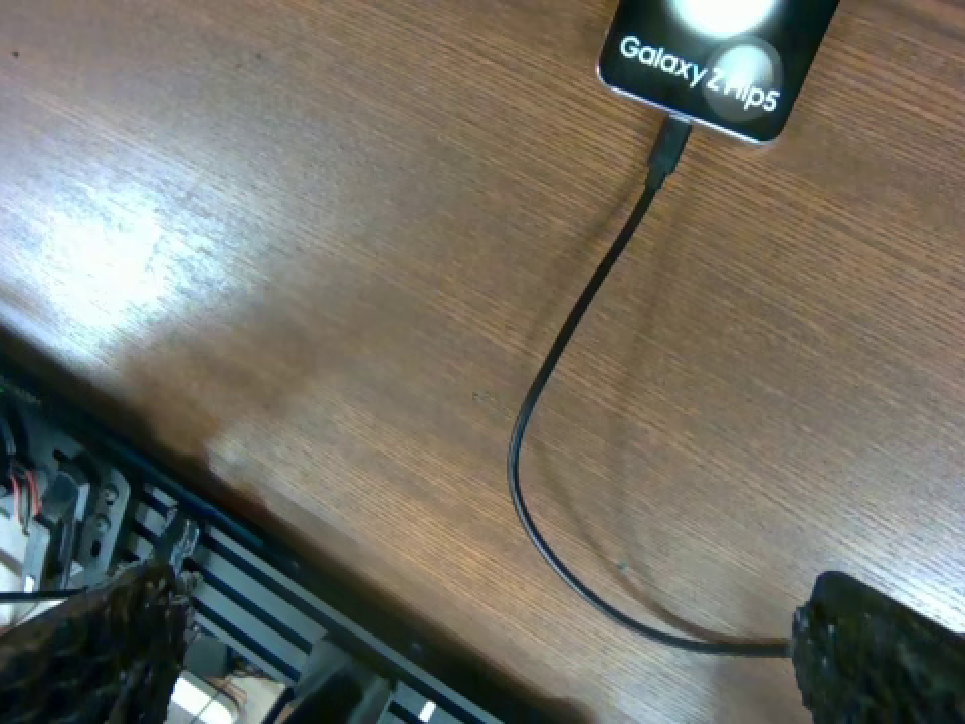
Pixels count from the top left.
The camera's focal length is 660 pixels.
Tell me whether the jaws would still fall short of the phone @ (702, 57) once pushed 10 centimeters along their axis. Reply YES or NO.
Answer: YES.
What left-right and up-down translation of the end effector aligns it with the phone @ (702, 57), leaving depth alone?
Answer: Translate 7.3 centimeters to the right and 7.3 centimeters up.
